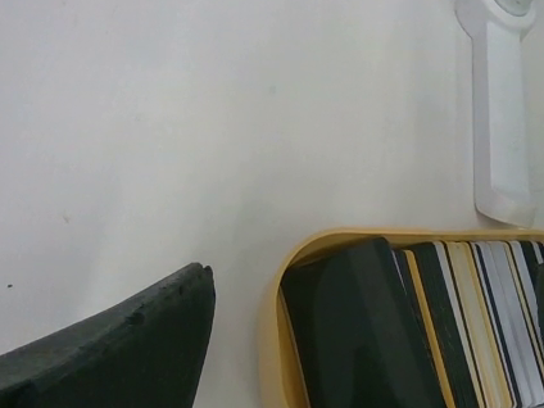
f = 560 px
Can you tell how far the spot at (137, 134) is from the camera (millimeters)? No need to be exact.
298 millimetres
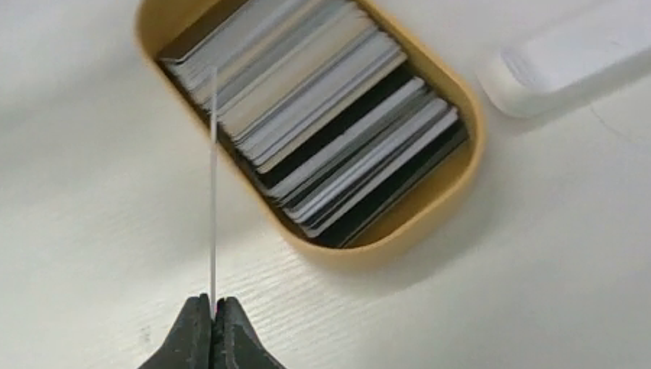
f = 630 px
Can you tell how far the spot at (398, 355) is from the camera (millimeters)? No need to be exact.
287 millimetres
